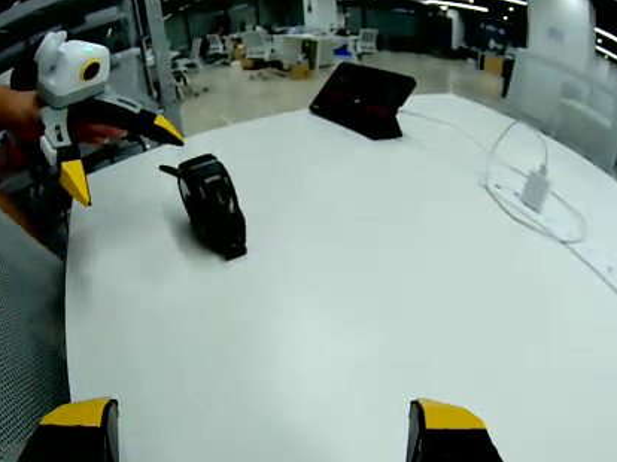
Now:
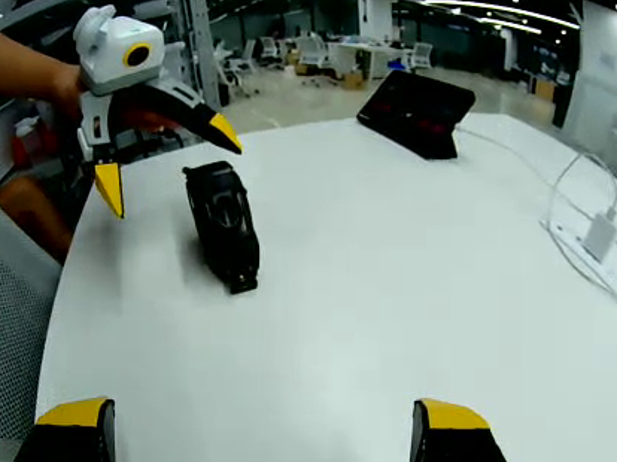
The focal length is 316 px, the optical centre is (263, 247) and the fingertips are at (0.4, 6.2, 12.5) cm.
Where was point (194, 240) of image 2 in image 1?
[186, 224]
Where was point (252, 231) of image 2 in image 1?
[238, 208]
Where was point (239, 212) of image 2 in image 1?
[227, 192]
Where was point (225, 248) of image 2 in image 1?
[217, 225]
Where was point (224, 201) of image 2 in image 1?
[216, 183]
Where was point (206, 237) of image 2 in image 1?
[198, 219]
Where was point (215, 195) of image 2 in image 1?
[207, 179]
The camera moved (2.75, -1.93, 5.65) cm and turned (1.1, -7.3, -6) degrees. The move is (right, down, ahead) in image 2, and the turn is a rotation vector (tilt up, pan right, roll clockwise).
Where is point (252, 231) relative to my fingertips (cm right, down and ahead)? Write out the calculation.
Same point in image 1: (238, 208)
Lens distortion: small
With the camera's turn undone = (238, 208) rotated by (-1.1, 7.3, 6) degrees = (282, 214)
Disparity in x = 282 − 252 = 30 px
Pixels from centre = 282 − 263 = 19 px
Depth = (focal length × move right − pixels from centre × move ahead) / disparity = (316 × 2.75 − 19 × 5.65) / 30 = (869 − 107.35) / 30 = 761.65 / 30 = 25.4 cm
Right of the camera = (x − centre x) × depth / focal length = (252 − 263) × 25.4 / 316 = -0.9 cm
Down from the camera = (y − centre y) × depth / focal length = (231 − 247) × 25.4 / 316 = -1.3 cm
Offset = (right, down, depth) − fingertips = (-0.9, -1.3, 25.4) − (0.4, 6.2, 12.5) = (-1.3, -7.5, 12.9) cm
Between the fingers? no
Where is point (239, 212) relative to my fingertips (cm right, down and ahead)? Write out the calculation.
Same point in image 1: (227, 192)
Lens distortion: small
With the camera's turn undone = (227, 192) rotated by (-1.1, 7.3, 6) degrees = (273, 197)
Disparity in x = 273 − 239 = 34 px
Pixels from centre = 273 − 263 = 10 px
Depth = (focal length × move right − pixels from centre × move ahead) / disparity = (316 × 2.75 − 10 × 5.65) / 34 = (869 − 56.5) / 34 = 812.5 / 34 = 23.9 cm
Right of the camera = (x − centre x) × depth / focal length = (239 − 263) × 23.9 / 316 = -1.8 cm
Down from the camera = (y − centre y) × depth / focal length = (212 − 247) × 23.9 / 316 = -2.6 cm
Offset = (right, down, depth) − fingertips = (-1.8, -2.6, 23.9) − (0.4, 6.2, 12.5) = (-2.2, -8.8, 11.4) cm
Between the fingers? no
